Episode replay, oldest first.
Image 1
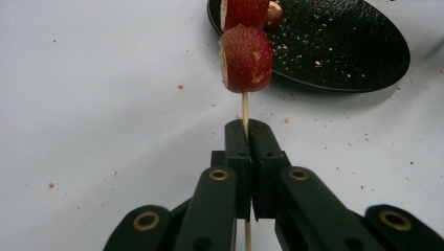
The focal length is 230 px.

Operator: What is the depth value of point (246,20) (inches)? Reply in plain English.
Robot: It's 3.7 inches away.
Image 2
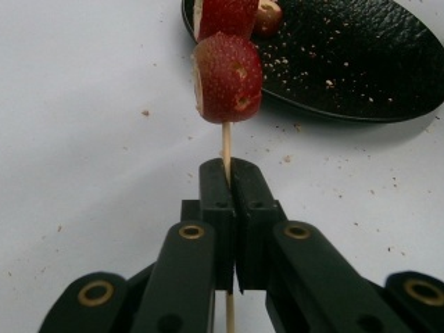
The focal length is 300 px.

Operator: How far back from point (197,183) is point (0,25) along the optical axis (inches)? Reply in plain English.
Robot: Looks like 1.6 inches.
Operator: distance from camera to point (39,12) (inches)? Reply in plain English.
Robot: That's 8.6 inches.
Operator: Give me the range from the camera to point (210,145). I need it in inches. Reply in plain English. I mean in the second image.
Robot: About 7.0 inches from the camera.
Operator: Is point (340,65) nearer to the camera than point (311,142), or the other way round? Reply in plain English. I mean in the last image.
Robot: Point (311,142) is closer.
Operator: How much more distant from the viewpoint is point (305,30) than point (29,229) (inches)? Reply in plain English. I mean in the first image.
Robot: That's about 5.1 inches.
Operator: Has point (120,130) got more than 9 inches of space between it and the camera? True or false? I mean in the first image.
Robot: false
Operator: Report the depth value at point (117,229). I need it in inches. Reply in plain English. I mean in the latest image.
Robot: The depth is 5.4 inches.
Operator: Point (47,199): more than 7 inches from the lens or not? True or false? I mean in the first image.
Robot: false
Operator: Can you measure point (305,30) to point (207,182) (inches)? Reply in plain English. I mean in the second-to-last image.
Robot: My estimate is 9.3 inches.
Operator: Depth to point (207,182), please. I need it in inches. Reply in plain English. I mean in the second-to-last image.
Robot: Roughly 2.7 inches from the viewpoint.
